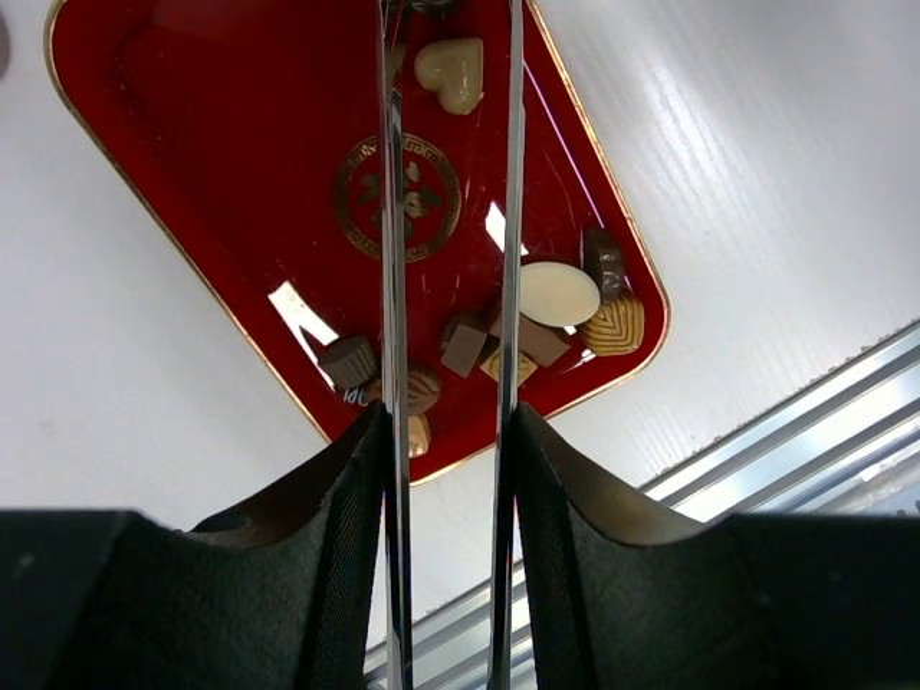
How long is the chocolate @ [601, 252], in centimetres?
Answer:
3.2 centimetres
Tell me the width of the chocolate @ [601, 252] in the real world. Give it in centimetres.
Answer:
1.7 centimetres
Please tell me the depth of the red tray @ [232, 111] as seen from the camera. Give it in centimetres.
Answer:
22.7 centimetres
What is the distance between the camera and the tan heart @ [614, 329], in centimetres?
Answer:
25.0 centimetres
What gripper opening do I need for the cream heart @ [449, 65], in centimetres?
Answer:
2.6 centimetres
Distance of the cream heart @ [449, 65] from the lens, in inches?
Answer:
8.4 inches
